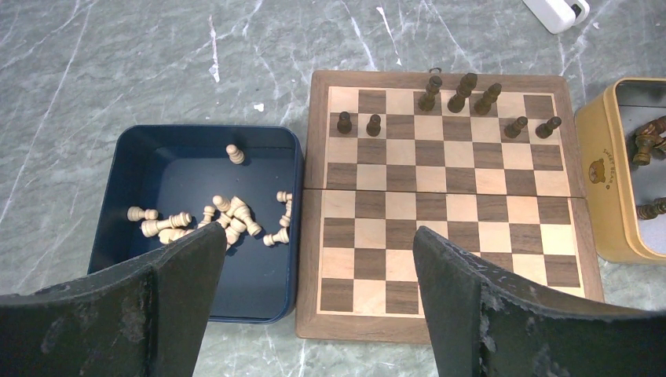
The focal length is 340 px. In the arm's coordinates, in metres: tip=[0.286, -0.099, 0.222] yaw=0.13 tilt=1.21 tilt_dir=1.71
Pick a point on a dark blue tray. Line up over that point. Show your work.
Dark blue tray: at (174, 169)
Where the gripper would land: (328, 269)
Gap right in the picture ~ -0.179 m
Gap up in the picture ~ 0.112 m
Picture right, in the arm's axes = (cos(yaw), sin(yaw)) = (cos(0.13), sin(0.13)) = (0.992, 0.130)
Picture up, in the arm's axes = (-sin(yaw), cos(yaw)) = (-0.130, 0.992)
Move = gap right * picture right + gap up * picture up = -0.179 * (0.992, 0.130) + 0.112 * (-0.130, 0.992) = (-0.192, 0.088) m
Target = tip + move = (0.286, -0.099) + (-0.192, 0.088) = (0.094, -0.011) m
Length of the move = sqrt((-0.192)**2 + 0.088**2) = 0.211 m
Lined up already (within 0.02 m)? 0.211 >= 0.02, so no
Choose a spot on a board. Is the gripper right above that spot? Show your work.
Board: at (459, 180)
Where the gripper would land: (328, 269)
Gap right in the picture ~ 0.133 m
Gap up in the picture ~ 0.092 m
Picture right, in the arm's axes = (cos(yaw), sin(yaw)) = (cos(0.13), sin(0.13)) = (0.992, 0.130)
Picture up, in the arm's axes = (-sin(yaw), cos(yaw)) = (-0.130, 0.992)
Move = gap right * picture right + gap up * picture up = 0.133 * (0.992, 0.130) + 0.092 * (-0.130, 0.992) = (0.120, 0.109) m
Target = tip + move = (0.286, -0.099) + (0.120, 0.109) = (0.406, 0.010) m
Length of the move = sqrt(0.120**2 + 0.109**2) = 0.162 m
Lined up (within 0.02 m)? 0.162 >= 0.02, so no
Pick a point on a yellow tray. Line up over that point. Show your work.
Yellow tray: at (630, 102)
Where the gripper would land: (328, 269)
Gap right in the picture ~ 0.352 m
Gap up in the picture ~ 0.197 m
Picture right, in the arm's axes = (cos(yaw), sin(yaw)) = (cos(0.13), sin(0.13)) = (0.992, 0.130)
Picture up, in the arm's axes = (-sin(yaw), cos(yaw)) = (-0.130, 0.992)
Move = gap right * picture right + gap up * picture up = 0.352 * (0.992, 0.130) + 0.197 * (-0.130, 0.992) = (0.324, 0.241) m
Target = tip + move = (0.286, -0.099) + (0.324, 0.241) = (0.610, 0.142) m
Length of the move = sqrt(0.324**2 + 0.241**2) = 0.404 m
Lined up already (within 0.02 m)? 0.404 >= 0.02, so no
